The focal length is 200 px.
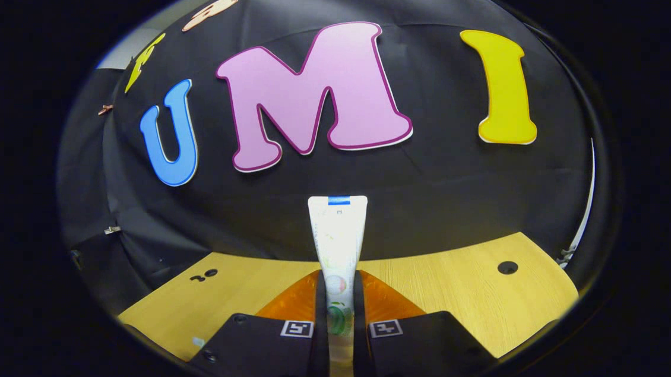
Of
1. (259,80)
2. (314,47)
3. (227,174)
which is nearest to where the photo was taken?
(314,47)

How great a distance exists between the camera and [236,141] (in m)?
0.347

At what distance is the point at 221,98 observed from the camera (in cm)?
31.2

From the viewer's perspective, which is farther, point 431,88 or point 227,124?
point 227,124

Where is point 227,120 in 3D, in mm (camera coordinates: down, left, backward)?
(-160, 229, -331)

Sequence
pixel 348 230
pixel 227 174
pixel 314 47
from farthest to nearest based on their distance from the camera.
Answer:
1. pixel 227 174
2. pixel 314 47
3. pixel 348 230

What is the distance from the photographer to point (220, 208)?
453 millimetres

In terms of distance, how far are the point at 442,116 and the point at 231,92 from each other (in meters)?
0.415

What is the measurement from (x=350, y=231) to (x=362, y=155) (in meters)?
0.242

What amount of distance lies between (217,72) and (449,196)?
1.947 feet

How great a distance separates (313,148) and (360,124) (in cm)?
9.8

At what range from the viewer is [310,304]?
0.090m

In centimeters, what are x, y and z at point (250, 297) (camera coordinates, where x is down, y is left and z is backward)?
(31.3, 21.3, -37.1)

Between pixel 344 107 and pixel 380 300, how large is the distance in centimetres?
31.3

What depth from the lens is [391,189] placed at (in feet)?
1.180

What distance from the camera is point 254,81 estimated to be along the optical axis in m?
0.293

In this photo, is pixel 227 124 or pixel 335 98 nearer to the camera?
pixel 335 98

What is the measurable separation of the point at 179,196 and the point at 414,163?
0.659m

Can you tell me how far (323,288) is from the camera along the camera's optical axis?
11.0 centimetres

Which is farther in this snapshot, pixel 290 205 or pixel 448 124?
pixel 290 205

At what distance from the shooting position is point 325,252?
4.70 inches

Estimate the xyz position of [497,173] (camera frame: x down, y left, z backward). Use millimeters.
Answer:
(-34, -345, -297)

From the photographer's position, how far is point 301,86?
0.292m
